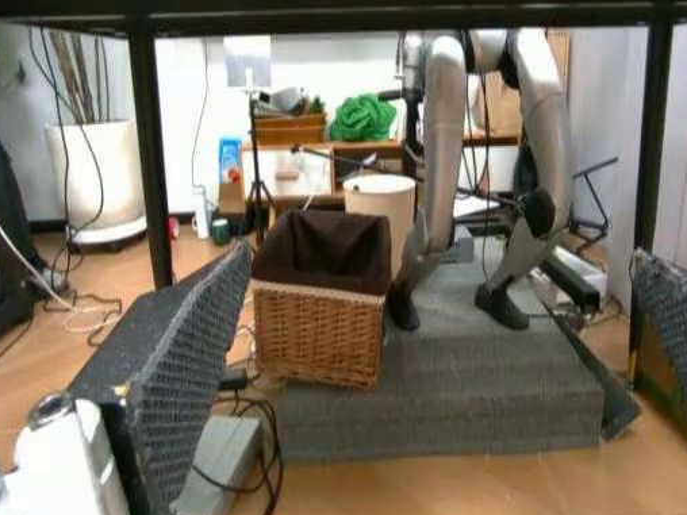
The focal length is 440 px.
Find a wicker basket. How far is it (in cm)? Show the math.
Location: (317, 333)
Edge pixels: (254, 327), (382, 343)
Size in pixels = √((382 - 254)² + (343 - 327)²) = 129 px
True size ≈ 29.8 cm
Depth = focal length × true size / size in pixels = 440 × 29.8 / 129 = 101.6 cm
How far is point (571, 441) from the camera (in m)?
1.035
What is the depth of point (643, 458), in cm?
100.8
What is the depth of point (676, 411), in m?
1.090
